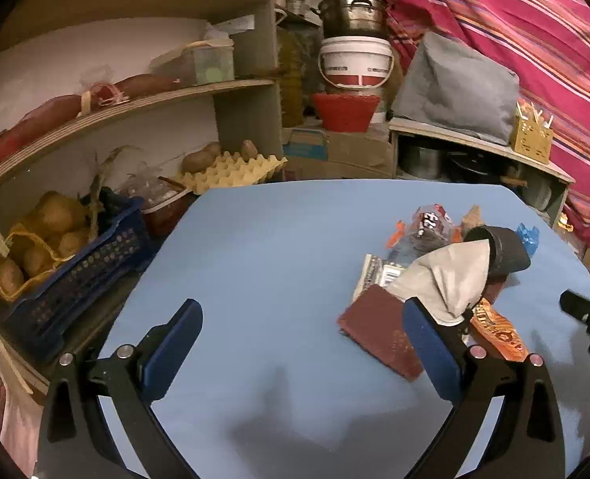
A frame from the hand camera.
1. What is the direct line distance between pixel [246, 245] and pixel [441, 245]? Give it in centimetres. Leave out the unit.
23.9
2. How far from the camera would you say pixel [357, 166] is? Give it in centimetres. Leave out the unit.
69.2
3. How far away from the viewer does pixel [158, 232] sit? Give it in centimetres. Leave out the unit.
46.6
4. is pixel [327, 314] more distant from the lens than pixel [412, 354]
True or false?
true
5. Looking at this photo, what's the depth of pixel [246, 245]? Give it in centimetres. Leave out the unit.
32.0
6. how far away is pixel [441, 245] from the camera in this shot
Give it in centimetres. Leave out the unit.
22.9
7. Find the distance between pixel [285, 34] and the camera. Give it in centimetres. Leave out the unit.
66.3
